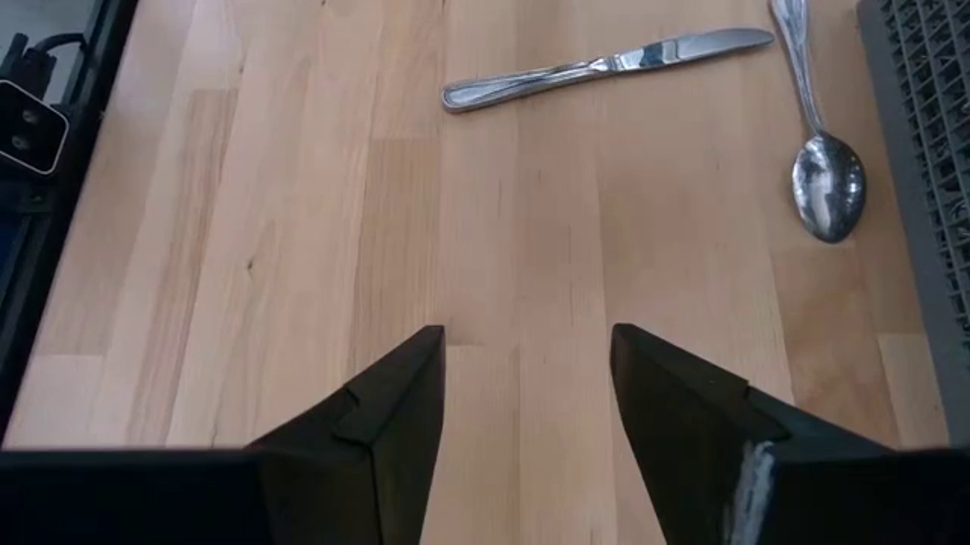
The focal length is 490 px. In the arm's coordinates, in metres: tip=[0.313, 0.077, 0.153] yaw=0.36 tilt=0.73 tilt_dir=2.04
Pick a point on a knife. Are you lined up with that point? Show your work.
Knife: pixel (473, 93)
Going straight down, the gripper lands at: (531, 413)
Error right in the image ≈ -0.032 m
Error up in the image ≈ 0.196 m
Image right, in the arm's axes = (cos(yaw), sin(yaw)) = (cos(0.36), sin(0.36)) = (0.936, 0.352)
Image up, in the arm's axes = (-sin(yaw), cos(yaw)) = (-0.352, 0.936)
Move = error right · image right + error up · image up = -0.032 · (0.936, 0.352) + 0.196 · (-0.352, 0.936) = (-0.099, 0.172) m
New position = tip + move = (0.313, 0.077) + (-0.099, 0.172) = (0.214, 0.249) m
Length of the move = √((-0.099)² + 0.172²) = 0.198 m
Lined up (within 0.02 m)? 0.198 ≥ 0.02, so no
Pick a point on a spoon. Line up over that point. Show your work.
Spoon: pixel (826, 174)
Going straight down, the gripper lands at: (531, 413)
Error right in the image ≈ 0.170 m
Error up in the image ≈ 0.129 m
Image right, in the arm's axes = (cos(yaw), sin(yaw)) = (cos(0.36), sin(0.36)) = (0.936, 0.352)
Image up, in the arm's axes = (-sin(yaw), cos(yaw)) = (-0.352, 0.936)
Move = error right · image right + error up · image up = 0.170 · (0.936, 0.352) + 0.129 · (-0.352, 0.936) = (0.114, 0.181) m
New position = tip + move = (0.313, 0.077) + (0.114, 0.181) = (0.427, 0.258) m
Length of the move = √(0.114² + 0.181²) = 0.214 m
Lined up to begin with (within 0.02 m)? 0.214 ≥ 0.02, so no
